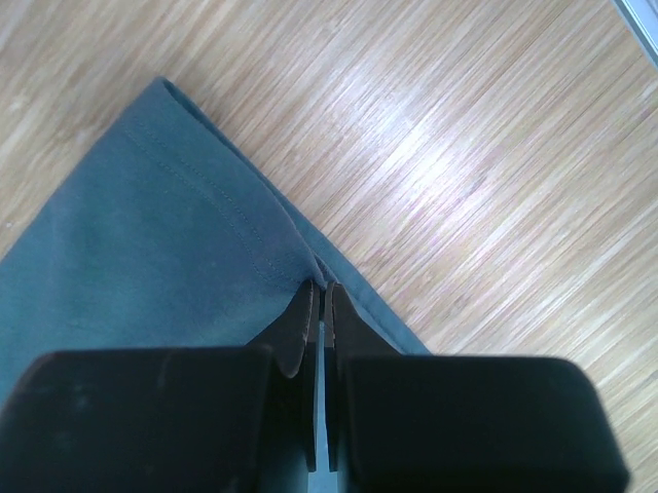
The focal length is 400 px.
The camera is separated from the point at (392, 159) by 17 cm.
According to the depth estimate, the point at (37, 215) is 16 cm from the camera.
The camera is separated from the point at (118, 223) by 15 cm.
